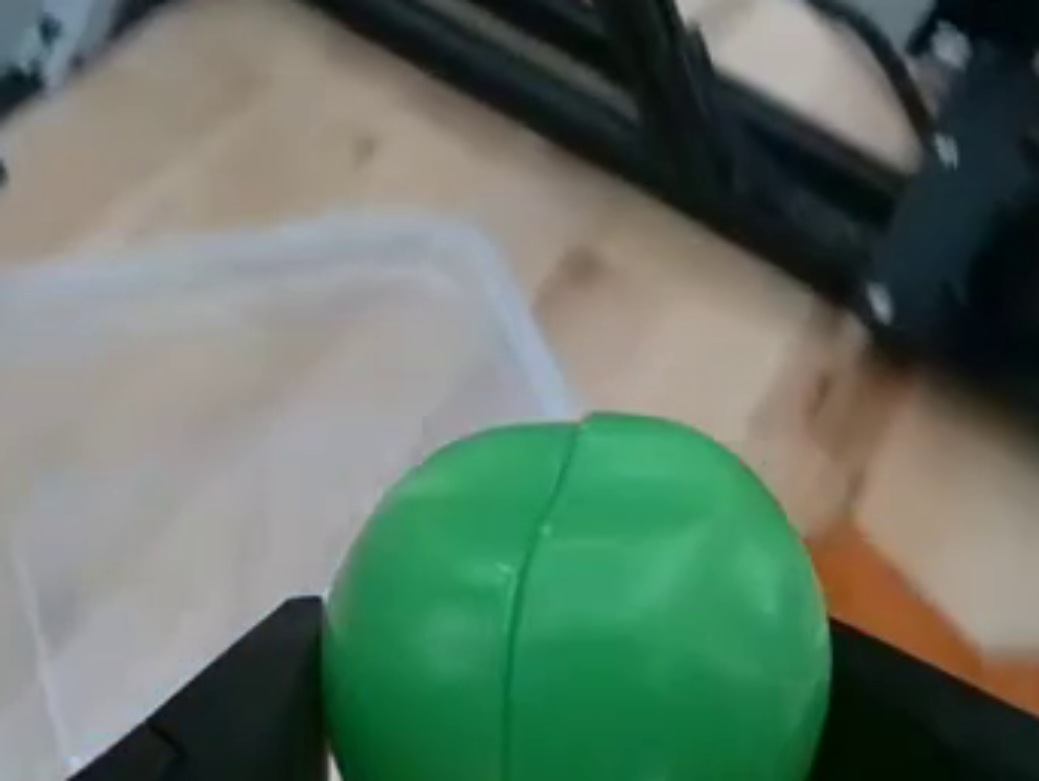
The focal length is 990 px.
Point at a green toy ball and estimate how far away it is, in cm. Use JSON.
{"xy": [575, 639], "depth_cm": 7.8}
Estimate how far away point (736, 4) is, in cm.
48.9
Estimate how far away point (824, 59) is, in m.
0.479
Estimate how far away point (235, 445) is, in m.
0.311
